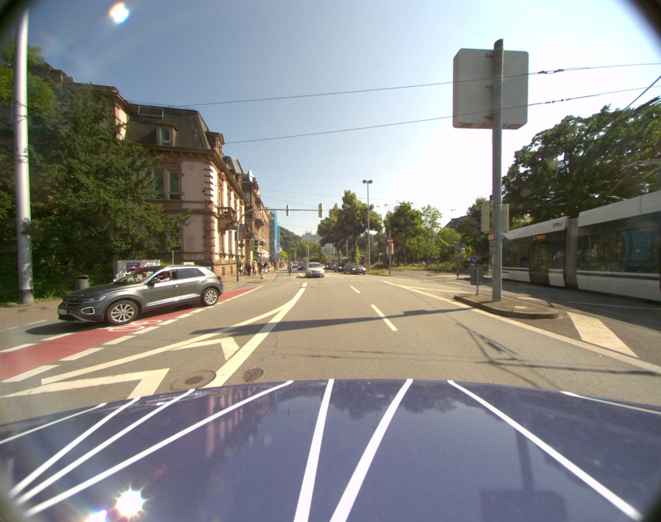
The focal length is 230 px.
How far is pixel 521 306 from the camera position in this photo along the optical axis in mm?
8679

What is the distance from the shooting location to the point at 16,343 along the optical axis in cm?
549

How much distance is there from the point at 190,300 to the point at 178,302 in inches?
18.1

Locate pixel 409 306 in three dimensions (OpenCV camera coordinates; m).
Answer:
(3.00, 1.67, 9.00)

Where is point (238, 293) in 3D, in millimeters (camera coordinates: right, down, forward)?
(-5240, 1677, 13063)

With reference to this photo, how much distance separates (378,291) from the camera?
14.0 meters

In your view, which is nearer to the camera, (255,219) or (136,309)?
(136,309)

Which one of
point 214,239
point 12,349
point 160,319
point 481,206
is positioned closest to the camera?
point 12,349

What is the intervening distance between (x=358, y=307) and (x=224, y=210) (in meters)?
16.2

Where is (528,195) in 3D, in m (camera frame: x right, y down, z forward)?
(30.99, -10.72, 36.53)

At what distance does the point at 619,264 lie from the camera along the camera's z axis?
8.52 metres

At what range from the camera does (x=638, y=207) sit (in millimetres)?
7770

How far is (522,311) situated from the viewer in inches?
279

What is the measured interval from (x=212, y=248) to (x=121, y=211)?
332 inches

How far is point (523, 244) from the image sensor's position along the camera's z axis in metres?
14.8

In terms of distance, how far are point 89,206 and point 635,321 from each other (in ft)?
63.4

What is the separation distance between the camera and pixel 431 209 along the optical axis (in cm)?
7050

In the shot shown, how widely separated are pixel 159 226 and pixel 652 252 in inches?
873

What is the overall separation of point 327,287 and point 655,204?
1310cm

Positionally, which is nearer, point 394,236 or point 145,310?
point 145,310

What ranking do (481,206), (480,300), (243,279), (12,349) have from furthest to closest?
(481,206), (243,279), (480,300), (12,349)

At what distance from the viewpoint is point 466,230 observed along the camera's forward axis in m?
57.6

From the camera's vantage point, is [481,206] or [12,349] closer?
[12,349]
